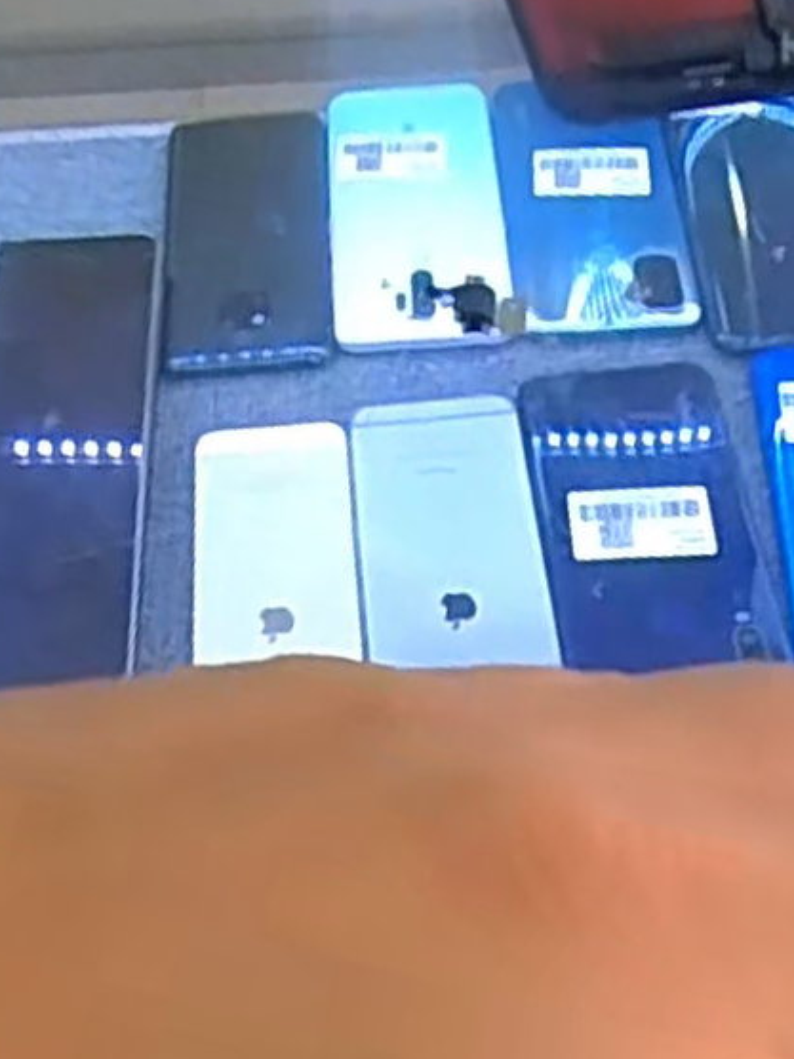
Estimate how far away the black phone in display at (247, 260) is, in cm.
61.7
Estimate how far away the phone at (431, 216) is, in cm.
61.5
